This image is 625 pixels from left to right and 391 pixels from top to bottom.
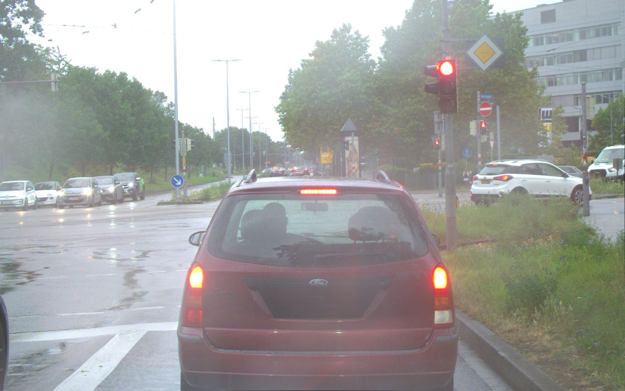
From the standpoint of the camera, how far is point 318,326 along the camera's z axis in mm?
6053

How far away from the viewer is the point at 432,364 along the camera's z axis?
19.8ft

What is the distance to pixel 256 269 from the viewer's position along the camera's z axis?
623cm

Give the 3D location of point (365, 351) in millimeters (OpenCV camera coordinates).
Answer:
(300, 861, 6042)

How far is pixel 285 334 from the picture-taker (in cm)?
609

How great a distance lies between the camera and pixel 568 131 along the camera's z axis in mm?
7021

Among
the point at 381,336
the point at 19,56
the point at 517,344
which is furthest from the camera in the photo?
the point at 19,56

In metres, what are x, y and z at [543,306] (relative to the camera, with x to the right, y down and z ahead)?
(2.03, 0.99, 9.70)

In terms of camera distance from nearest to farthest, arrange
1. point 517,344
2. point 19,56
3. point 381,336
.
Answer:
point 381,336 < point 517,344 < point 19,56

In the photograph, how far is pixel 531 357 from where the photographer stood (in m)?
8.51

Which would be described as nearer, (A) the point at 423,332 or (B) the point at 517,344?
(A) the point at 423,332

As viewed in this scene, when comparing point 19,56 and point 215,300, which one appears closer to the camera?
point 215,300

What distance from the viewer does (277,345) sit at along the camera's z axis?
611cm

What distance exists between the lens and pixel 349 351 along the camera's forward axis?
19.8 ft

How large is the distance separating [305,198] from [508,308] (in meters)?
4.45

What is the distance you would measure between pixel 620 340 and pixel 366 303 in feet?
9.62

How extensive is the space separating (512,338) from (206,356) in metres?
3.92

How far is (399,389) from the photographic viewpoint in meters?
6.13

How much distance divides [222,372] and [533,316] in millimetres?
4463

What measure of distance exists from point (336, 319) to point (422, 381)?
1.88ft

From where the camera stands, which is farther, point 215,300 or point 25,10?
point 25,10

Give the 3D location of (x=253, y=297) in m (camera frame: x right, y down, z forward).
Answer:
(-0.31, 0.57, 6.10)

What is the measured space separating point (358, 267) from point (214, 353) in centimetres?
92
